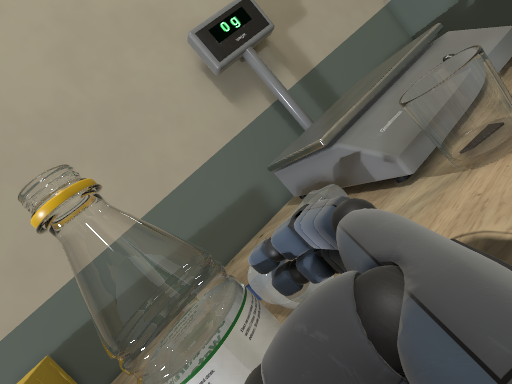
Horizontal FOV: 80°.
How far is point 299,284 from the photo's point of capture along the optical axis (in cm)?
17.2

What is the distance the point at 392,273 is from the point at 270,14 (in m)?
0.848

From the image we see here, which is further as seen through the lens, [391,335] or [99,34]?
[99,34]

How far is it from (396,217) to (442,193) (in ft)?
0.848

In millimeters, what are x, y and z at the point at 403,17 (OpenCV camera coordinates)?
(425, -503, 882)

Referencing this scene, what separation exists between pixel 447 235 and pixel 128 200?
57.3cm

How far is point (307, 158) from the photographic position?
19.90 inches

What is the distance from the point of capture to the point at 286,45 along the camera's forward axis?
781 mm

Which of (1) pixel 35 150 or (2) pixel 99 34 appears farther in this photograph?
(2) pixel 99 34

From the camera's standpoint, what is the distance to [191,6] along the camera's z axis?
71.7 cm

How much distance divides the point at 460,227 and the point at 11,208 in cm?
70.8

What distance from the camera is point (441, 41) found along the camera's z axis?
19.09 inches

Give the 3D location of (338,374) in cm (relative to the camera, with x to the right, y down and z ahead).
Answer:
(1.7, 3.8, 6.4)

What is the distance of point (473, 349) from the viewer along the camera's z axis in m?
0.046

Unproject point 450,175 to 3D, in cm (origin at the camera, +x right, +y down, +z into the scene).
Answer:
(20.4, -1.7, 32.0)

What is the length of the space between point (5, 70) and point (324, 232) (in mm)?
742

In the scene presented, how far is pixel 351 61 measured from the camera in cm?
83.5

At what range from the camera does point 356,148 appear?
0.395 meters

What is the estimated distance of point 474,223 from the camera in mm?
241

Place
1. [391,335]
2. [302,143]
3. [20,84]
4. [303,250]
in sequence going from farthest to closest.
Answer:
[20,84]
[302,143]
[303,250]
[391,335]

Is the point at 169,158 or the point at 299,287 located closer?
the point at 299,287

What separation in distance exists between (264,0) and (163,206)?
574 mm

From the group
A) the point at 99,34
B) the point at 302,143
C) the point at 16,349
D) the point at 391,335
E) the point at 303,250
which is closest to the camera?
the point at 391,335
